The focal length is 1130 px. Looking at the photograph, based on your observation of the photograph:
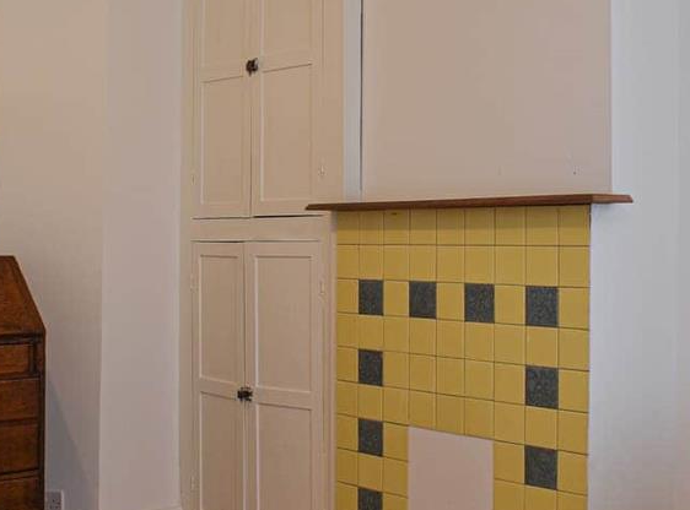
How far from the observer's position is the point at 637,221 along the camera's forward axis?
307 centimetres

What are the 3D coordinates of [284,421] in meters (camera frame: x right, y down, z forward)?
(-0.20, 0.56, 3.78)

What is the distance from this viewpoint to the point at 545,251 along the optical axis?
2995mm

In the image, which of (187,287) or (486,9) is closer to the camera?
(486,9)

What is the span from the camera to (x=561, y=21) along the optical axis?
10.0ft

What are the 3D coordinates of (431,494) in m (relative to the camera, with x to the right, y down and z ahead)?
(0.25, 0.69, 3.27)

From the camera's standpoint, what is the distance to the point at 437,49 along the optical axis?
3.36 metres

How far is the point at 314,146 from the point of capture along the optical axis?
3677 millimetres

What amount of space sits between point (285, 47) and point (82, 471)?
1.66 meters

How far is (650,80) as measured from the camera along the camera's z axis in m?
3.10

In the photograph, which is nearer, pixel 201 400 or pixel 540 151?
pixel 540 151

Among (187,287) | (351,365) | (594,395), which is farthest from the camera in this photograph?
(187,287)

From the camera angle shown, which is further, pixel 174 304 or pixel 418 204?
pixel 174 304

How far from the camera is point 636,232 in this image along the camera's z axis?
3.07m

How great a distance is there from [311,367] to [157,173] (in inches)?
39.7

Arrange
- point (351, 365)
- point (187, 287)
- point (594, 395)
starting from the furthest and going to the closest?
1. point (187, 287)
2. point (351, 365)
3. point (594, 395)

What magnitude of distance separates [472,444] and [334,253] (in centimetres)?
79

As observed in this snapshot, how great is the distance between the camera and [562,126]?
3047 mm

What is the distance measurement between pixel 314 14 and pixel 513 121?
88cm

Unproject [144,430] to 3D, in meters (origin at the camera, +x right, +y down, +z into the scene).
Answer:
(-0.73, 0.64, 4.12)

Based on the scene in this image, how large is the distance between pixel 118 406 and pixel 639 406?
1.89 meters

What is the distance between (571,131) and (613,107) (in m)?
0.13

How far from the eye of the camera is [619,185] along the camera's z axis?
2981 millimetres
